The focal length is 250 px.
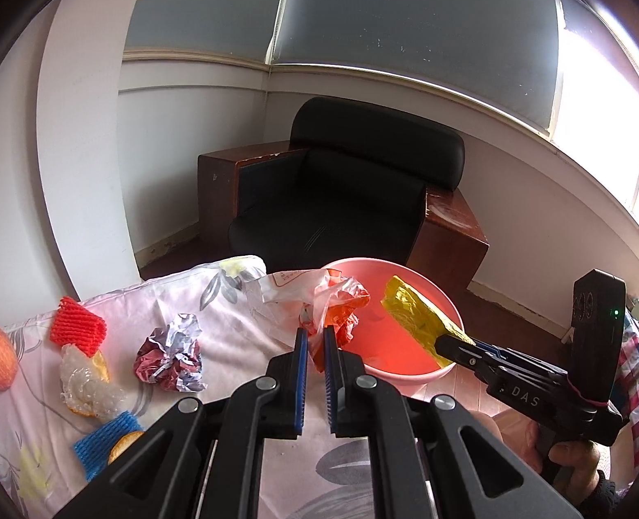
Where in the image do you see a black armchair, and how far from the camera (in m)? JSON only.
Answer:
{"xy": [343, 199], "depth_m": 1.058}

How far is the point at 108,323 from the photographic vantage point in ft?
0.763

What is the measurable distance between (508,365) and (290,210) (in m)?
0.843

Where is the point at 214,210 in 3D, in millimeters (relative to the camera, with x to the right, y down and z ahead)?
(-363, -173, 806)

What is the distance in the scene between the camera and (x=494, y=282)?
1218 mm

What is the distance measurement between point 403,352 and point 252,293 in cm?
36.4

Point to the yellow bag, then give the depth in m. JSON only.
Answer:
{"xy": [416, 317], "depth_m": 0.197}

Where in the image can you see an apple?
[1, 358]

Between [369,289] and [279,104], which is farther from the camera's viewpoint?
[279,104]

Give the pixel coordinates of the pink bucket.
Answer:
[400,374]

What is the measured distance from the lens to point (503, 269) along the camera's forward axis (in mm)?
1158

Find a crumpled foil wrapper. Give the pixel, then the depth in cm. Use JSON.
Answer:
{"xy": [171, 354], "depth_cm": 21.0}

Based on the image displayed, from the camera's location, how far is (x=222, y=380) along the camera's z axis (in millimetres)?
229

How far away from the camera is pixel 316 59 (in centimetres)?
107.4

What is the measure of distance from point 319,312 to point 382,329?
352mm

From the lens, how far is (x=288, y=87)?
1.196m

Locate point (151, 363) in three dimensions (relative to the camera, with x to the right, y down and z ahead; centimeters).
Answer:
(-17.0, 10.3, 19.7)

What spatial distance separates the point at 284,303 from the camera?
0.479 ft

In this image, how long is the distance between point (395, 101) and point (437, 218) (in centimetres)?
81.8

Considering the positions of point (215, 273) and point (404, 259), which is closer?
point (215, 273)

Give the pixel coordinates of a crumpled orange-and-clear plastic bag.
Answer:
(318, 305)

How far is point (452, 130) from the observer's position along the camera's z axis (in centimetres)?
96.3

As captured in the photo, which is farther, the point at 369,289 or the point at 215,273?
the point at 369,289
